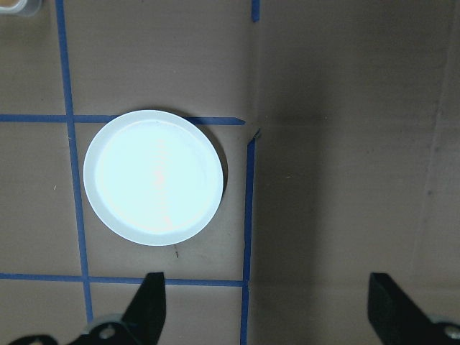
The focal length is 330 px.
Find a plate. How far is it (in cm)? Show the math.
Location: (154, 176)
Opposite edges: (102, 127), (203, 227)
Apparent size = √((203 - 102)² + (227 - 127)²) = 142 px
Physical size ≈ 18.6 cm
Distance = focal length × physical size / apparent size = 330 × 18.6 / 142 = 43.2 cm
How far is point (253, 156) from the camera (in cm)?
44.0
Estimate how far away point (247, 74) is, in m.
0.417
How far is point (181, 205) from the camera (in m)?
0.453
